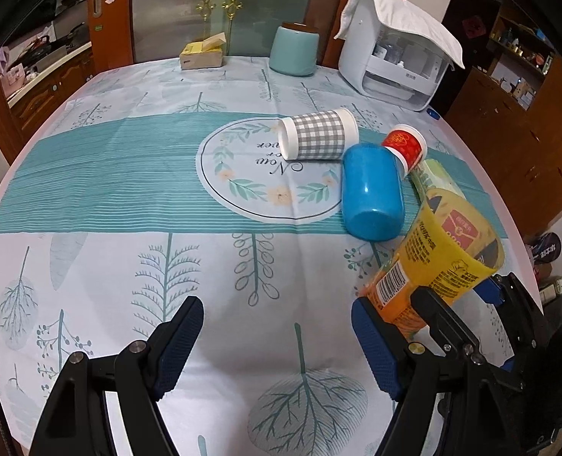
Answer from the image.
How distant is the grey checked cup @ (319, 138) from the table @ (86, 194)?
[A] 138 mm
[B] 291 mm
B
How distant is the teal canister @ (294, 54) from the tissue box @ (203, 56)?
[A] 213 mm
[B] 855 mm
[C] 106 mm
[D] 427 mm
A
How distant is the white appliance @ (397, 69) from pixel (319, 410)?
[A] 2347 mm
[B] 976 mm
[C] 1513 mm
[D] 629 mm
D
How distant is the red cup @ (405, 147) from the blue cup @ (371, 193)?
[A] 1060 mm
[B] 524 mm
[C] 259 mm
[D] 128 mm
D
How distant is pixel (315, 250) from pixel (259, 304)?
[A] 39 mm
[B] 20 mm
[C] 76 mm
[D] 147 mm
C
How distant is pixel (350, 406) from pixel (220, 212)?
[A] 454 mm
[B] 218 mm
B
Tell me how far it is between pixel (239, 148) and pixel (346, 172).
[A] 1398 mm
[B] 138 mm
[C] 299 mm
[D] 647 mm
B
